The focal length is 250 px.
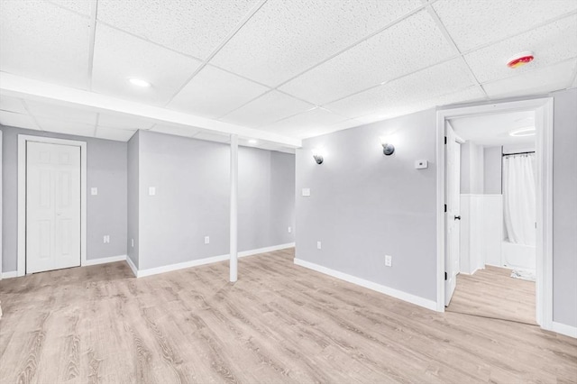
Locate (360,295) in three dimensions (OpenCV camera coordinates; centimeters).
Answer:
(95, 137, 332)

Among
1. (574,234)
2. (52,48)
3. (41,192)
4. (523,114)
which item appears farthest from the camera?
(41,192)

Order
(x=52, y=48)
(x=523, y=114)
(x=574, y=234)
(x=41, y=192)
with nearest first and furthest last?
(x=52, y=48) → (x=574, y=234) → (x=523, y=114) → (x=41, y=192)

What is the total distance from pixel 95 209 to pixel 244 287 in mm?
3316

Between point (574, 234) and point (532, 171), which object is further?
point (532, 171)

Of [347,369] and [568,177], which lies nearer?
[347,369]

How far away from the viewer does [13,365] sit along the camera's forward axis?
75.2 inches

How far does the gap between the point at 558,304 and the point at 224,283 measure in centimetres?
379

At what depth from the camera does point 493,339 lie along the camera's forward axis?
7.59 feet

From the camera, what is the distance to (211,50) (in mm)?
1863

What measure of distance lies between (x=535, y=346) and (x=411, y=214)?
1555 millimetres

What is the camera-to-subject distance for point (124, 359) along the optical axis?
2008 mm

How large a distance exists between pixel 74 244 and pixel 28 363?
3.16m

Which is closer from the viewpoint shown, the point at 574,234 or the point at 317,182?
the point at 574,234

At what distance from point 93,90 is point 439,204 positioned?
3.95 m

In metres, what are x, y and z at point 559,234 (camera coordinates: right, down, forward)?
(2.59, 0.41, 2.40)

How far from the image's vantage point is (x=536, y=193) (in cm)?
253

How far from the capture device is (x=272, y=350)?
84.4 inches

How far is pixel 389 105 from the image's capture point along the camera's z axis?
2.90 meters

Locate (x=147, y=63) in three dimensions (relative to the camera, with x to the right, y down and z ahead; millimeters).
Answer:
(-1155, -1052, 2057)

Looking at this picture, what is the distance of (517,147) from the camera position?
15.9 ft

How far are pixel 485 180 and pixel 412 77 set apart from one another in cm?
415

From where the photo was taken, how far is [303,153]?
473 cm
